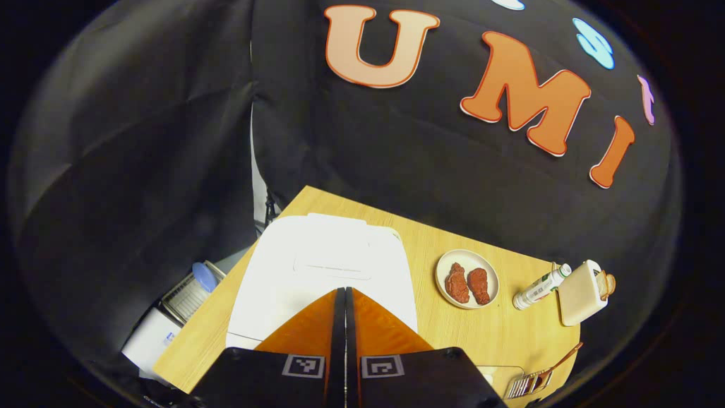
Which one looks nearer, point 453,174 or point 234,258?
point 453,174

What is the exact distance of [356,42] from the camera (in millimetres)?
476

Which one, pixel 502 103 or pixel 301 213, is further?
pixel 301 213

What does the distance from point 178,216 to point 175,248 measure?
0.481 feet

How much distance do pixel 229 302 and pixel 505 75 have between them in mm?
869

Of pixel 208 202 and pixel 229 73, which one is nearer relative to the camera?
pixel 229 73

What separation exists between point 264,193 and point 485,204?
980 millimetres

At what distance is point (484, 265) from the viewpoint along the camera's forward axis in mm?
572

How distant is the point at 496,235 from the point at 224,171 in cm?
105.2

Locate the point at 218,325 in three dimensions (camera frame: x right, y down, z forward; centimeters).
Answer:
(-27.3, 27.5, 31.4)

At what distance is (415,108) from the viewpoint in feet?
1.809

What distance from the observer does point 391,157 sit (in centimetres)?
67.9

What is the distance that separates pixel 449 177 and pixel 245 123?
0.763 meters

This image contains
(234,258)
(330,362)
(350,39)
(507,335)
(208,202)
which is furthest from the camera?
(234,258)

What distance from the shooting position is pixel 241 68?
1.855 feet

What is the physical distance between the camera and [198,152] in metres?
0.568

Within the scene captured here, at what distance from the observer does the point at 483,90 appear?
44.1 cm

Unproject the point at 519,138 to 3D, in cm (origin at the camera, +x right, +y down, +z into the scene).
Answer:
(43.3, -19.9, 48.5)

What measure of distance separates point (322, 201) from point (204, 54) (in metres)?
0.670

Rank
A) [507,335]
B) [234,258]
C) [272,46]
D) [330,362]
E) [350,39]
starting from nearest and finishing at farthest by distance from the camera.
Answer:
[330,362] < [507,335] < [350,39] < [272,46] < [234,258]

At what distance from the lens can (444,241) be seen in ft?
2.183

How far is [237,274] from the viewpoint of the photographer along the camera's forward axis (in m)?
0.437

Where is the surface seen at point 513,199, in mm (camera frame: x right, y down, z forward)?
(482, -14, 604)
